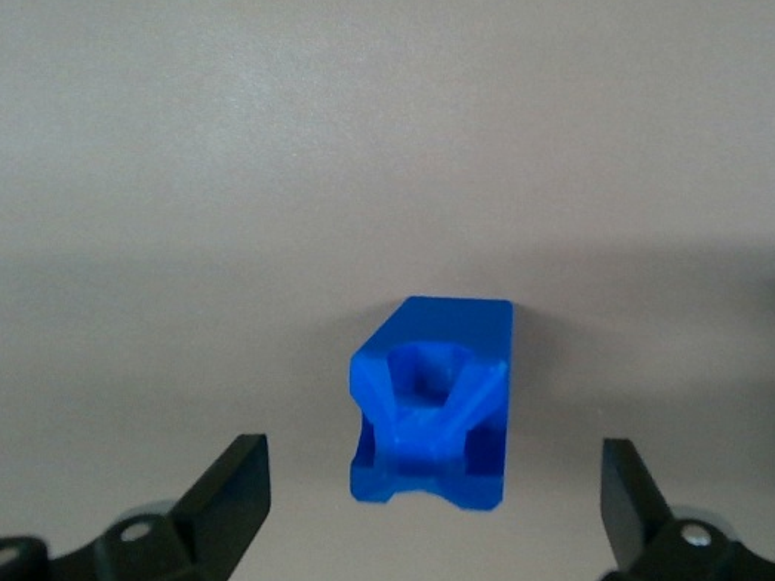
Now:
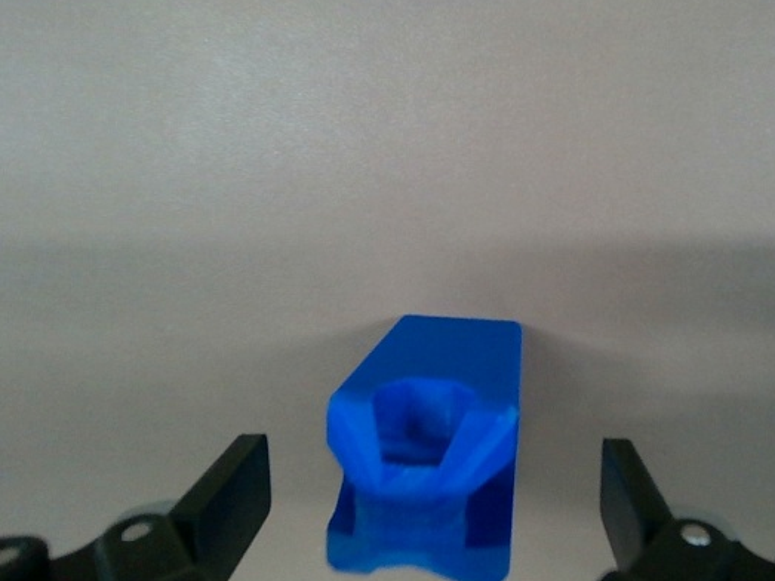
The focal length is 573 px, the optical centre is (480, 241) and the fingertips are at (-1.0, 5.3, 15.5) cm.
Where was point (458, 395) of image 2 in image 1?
[458, 355]
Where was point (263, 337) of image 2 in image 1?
[282, 318]
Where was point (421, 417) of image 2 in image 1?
[427, 375]
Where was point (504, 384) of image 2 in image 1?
[497, 346]
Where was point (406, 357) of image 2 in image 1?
[414, 326]
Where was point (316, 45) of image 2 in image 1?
[328, 60]
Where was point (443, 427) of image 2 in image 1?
[446, 382]
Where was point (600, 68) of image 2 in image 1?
[579, 77]
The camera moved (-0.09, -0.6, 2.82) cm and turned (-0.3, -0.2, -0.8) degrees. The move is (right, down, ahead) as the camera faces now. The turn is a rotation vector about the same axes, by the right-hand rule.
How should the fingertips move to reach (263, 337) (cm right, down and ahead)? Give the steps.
Same point in image 1: (282, 318)
Lens distortion: small
With the camera's turn undone = (282, 318) rotated by (0.3, 0.2, 0.8) degrees = (283, 312)
Disparity in y = 312 - 337 = -25 px
Pixels from centre = 312 - 241 = 71 px
Depth = (focal length * move down - pixels from centre * move ahead) / disparity = (573 * (-0.6) - 71 * 2.82) / (-25) = (-343.8 - 200.22) / (-25) = -544.02 / (-25) = 21.8 cm
Right of the camera = (x - centre x) * depth / focal length = (263 - 480) * 21.8 / 573 = -8.3 cm
Down from the camera = (y - centre y) * depth / focal length = (337 - 241) * 21.8 / 573 = 3.7 cm
From the fingertips = (right, down, depth) - fingertips = (-8.3, 3.7, 21.8) - (-1.0, 5.3, 15.5) = (-7.3, -1.6, 6.3) cm
Would closing now pinch that exact spot? no
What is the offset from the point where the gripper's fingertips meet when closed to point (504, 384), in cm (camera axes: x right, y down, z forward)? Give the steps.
Same point in image 1: (497, 346)
Lens distortion: small
With the camera's turn undone = (497, 346) rotated by (0.3, 0.2, 0.8) degrees = (498, 343)
Disparity in y = 343 - 384 = -41 px
Pixels from centre = 343 - 241 = 102 px
Depth = (focal length * move down - pixels from centre * move ahead) / disparity = (573 * (-0.6) - 102 * 2.82) / (-41) = (-343.8 - 287.64) / (-41) = -631.44 / (-41) = 15.4 cm
Right of the camera = (x - centre x) * depth / focal length = (504 - 480) * 15.4 / 573 = 0.6 cm
Down from the camera = (y - centre y) * depth / focal length = (384 - 241) * 15.4 / 573 = 3.8 cm
From the fingertips = (right, down, depth) - fingertips = (0.6, 3.8, 15.4) - (-1.0, 5.3, 15.5) = (1.6, -1.5, -0.1) cm
Would closing now pinch that exact spot? maybe
